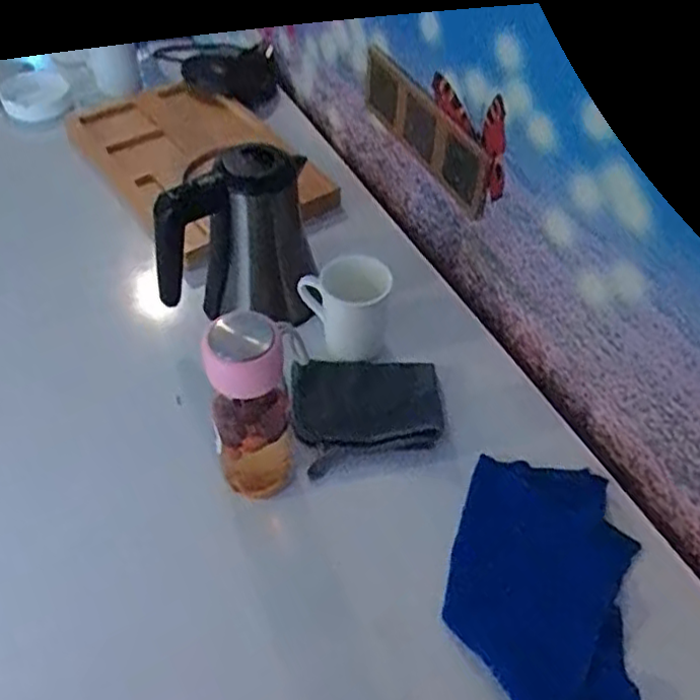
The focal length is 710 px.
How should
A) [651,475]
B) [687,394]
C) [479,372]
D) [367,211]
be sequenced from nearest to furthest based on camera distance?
1. [687,394]
2. [651,475]
3. [479,372]
4. [367,211]

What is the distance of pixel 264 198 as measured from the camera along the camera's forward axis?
0.698 m

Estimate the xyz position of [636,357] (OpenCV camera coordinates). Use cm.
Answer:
(25.7, 0.7, 63.7)

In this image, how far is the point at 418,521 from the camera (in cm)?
64.6

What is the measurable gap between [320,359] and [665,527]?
0.377m

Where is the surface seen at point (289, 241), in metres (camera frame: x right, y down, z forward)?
(-0.064, -0.114, 0.752)

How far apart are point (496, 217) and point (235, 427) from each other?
35.5 centimetres

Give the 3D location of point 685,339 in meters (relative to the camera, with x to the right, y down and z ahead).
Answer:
(0.274, -0.009, 0.583)

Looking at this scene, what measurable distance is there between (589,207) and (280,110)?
62.1 centimetres

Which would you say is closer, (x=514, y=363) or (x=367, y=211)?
(x=514, y=363)

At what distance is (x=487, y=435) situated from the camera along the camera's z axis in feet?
2.307

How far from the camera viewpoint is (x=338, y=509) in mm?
647

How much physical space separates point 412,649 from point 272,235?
0.417 metres

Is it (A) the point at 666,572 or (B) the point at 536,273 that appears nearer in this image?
(A) the point at 666,572

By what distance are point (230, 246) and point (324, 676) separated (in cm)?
42.1

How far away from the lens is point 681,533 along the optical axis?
2.185ft

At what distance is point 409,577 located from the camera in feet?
2.044

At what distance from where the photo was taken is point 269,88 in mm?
1091

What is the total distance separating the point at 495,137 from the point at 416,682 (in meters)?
0.508

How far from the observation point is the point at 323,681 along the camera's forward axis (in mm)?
599

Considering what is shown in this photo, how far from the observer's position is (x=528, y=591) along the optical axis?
2.010 ft

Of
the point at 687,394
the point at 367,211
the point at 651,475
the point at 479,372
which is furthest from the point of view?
the point at 367,211

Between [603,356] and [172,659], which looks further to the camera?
[603,356]
